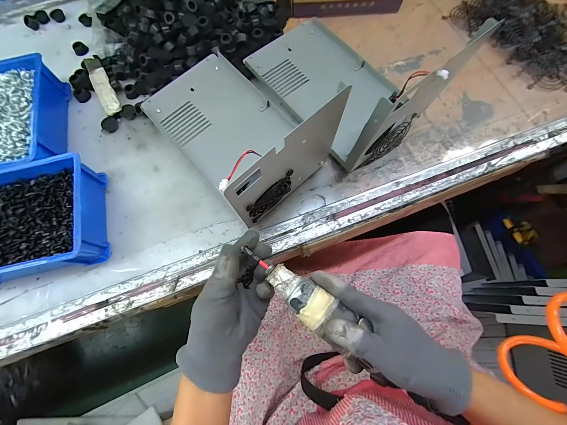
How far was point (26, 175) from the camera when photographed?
359 mm

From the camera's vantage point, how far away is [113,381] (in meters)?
1.039

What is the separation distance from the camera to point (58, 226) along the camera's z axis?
13.76 inches

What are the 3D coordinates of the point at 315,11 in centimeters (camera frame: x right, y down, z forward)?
(5.9, -36.6, 47.0)

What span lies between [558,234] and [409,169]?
2.105ft

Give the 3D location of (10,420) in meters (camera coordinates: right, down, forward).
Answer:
(-0.908, 0.693, 0.858)

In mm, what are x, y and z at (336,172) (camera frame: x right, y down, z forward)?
(82, -61, 398)

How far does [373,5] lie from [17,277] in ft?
2.348

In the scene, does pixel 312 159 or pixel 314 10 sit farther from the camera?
pixel 314 10

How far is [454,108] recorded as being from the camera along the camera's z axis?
421mm

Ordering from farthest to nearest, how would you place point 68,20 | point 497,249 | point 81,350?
point 81,350 → point 497,249 → point 68,20

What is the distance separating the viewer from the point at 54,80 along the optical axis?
1.392 ft

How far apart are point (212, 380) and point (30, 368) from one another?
111.9 cm

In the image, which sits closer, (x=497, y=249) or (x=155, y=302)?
(x=155, y=302)

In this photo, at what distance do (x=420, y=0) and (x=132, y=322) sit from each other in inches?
52.92

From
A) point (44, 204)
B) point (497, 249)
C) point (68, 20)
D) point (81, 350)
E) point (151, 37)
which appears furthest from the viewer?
point (81, 350)

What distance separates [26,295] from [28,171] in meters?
0.173

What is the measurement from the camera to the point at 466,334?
40.4 centimetres

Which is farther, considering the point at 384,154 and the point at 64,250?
the point at 384,154

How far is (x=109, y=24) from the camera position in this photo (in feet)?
1.462

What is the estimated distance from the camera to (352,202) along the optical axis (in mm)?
380

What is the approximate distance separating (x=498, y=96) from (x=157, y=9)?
1.929 ft

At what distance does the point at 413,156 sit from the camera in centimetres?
40.4
